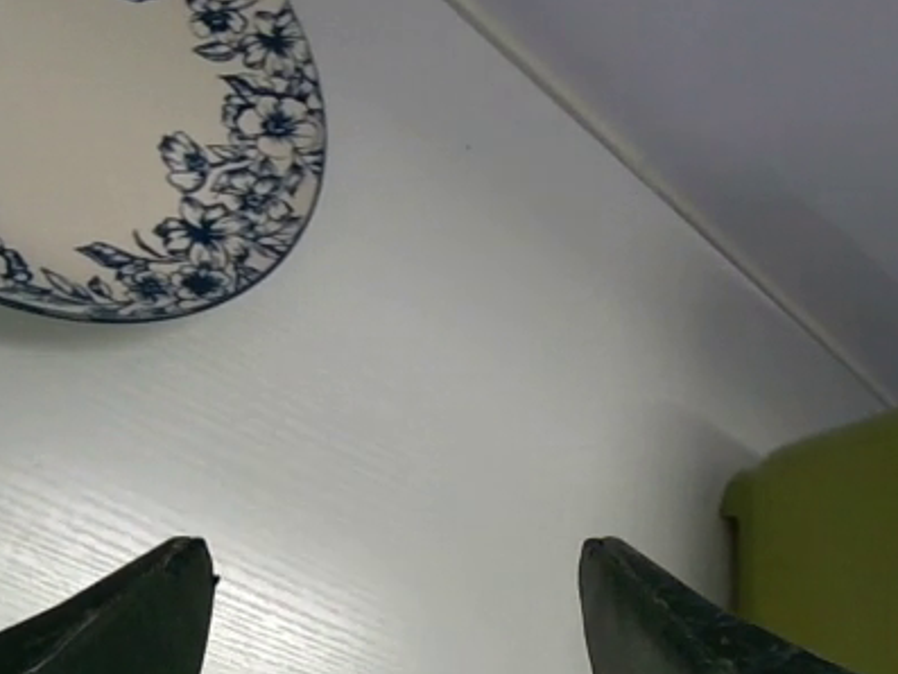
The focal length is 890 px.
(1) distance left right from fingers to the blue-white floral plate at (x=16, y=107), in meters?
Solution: Best guess: 0.136 meters left.
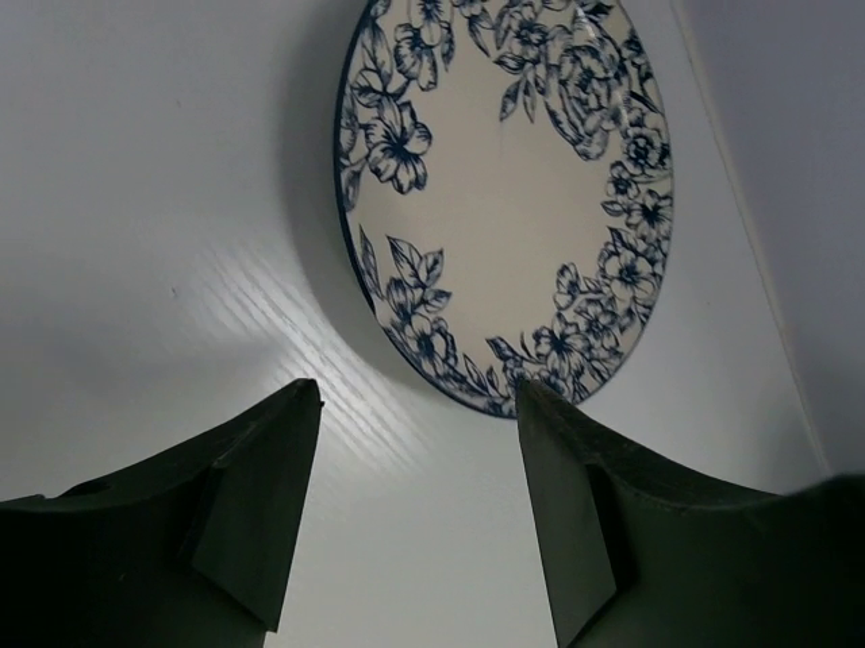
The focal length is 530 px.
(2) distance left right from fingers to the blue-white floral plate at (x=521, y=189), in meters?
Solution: Best guess: 0.047 meters right.
